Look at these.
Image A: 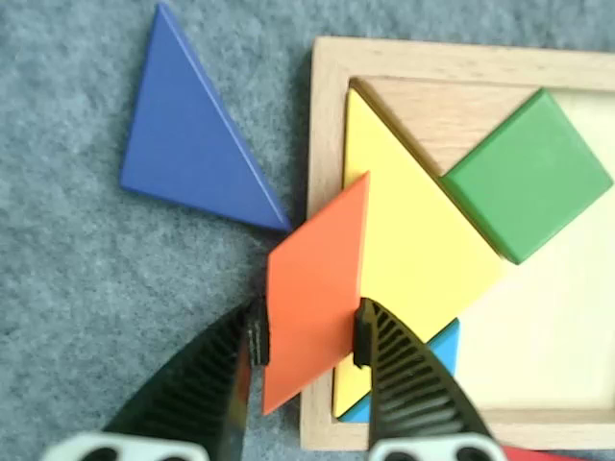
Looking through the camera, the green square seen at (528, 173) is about 4.7 inches away.
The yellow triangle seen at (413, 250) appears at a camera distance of 4.8 inches.
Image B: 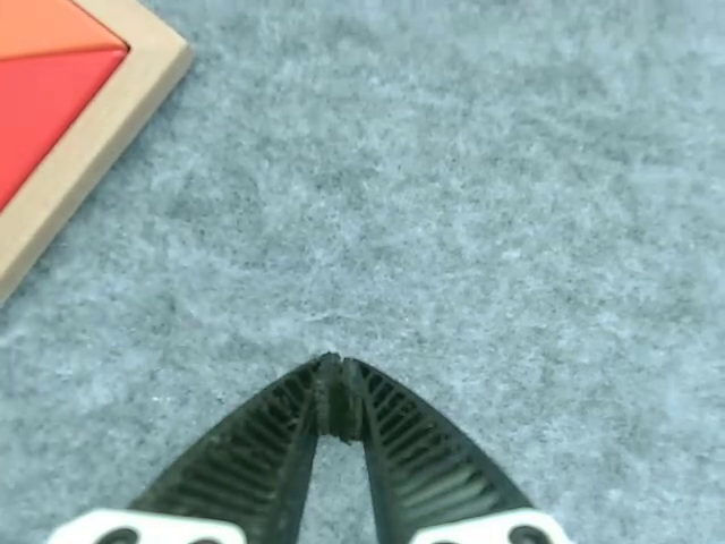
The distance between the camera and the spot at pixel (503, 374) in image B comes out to 5.5 inches.
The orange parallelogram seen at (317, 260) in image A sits 4.3 inches from the camera.
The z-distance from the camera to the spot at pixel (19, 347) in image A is 5.1 inches.
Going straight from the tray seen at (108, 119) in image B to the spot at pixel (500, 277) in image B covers 4.3 inches.
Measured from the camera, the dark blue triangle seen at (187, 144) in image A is 4.4 inches away.
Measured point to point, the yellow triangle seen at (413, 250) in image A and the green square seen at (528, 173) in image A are 1.5 inches apart.
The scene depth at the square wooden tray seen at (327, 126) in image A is 4.5 inches.
